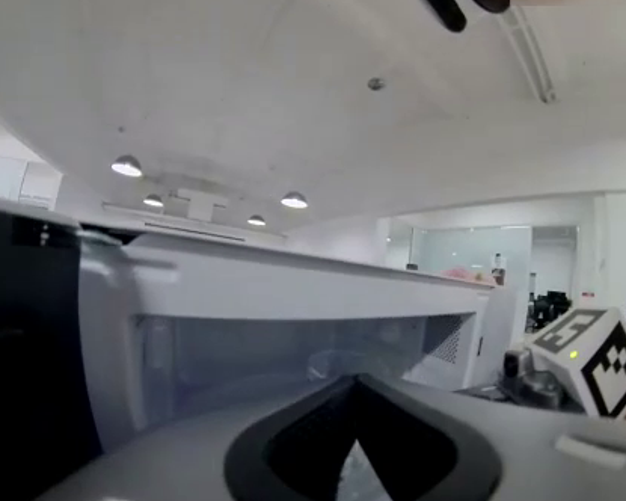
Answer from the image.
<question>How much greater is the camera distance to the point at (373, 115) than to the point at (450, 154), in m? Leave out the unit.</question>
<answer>0.51</answer>
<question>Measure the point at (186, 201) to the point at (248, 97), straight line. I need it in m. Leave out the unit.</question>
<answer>4.05</answer>
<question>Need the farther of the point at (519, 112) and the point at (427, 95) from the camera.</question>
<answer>point at (427, 95)</answer>
